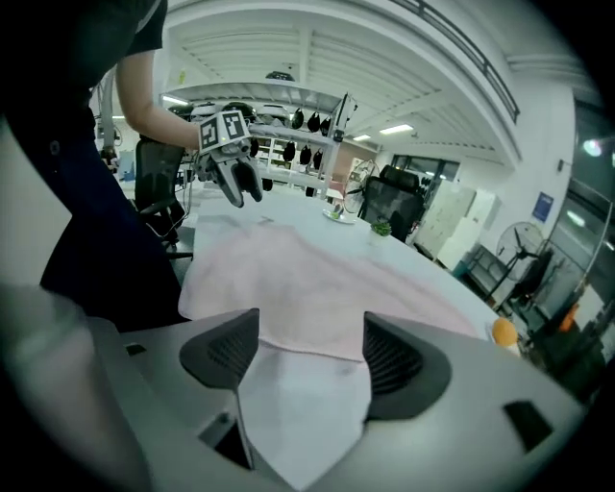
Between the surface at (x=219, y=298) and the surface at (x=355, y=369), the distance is 21.9 cm.
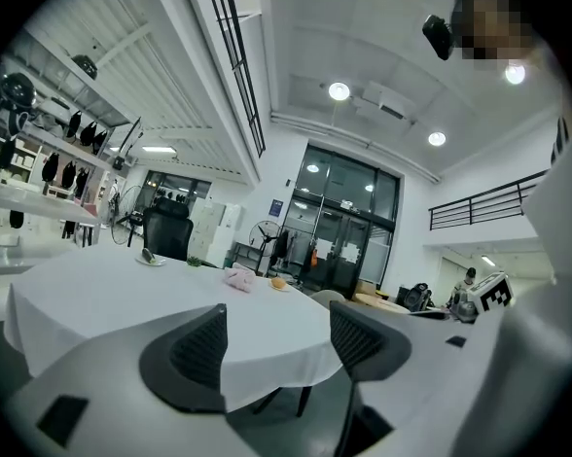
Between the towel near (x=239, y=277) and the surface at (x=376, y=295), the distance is 404.1 cm.
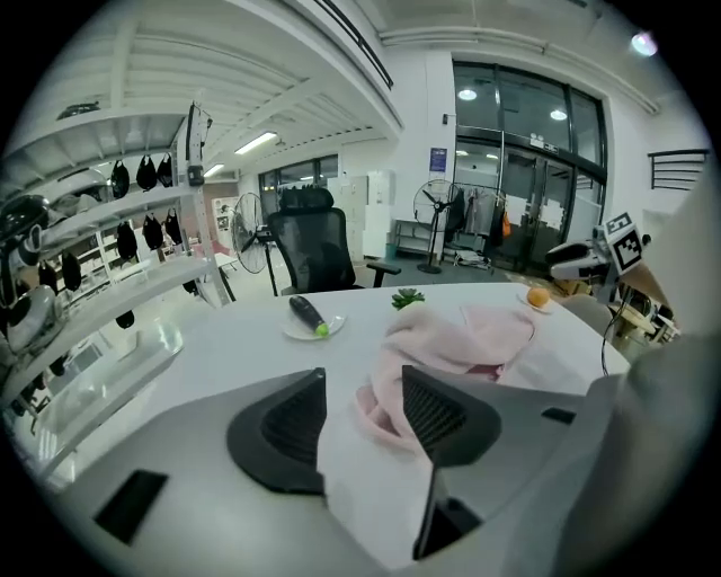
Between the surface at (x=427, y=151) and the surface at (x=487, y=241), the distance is 204.4 cm.
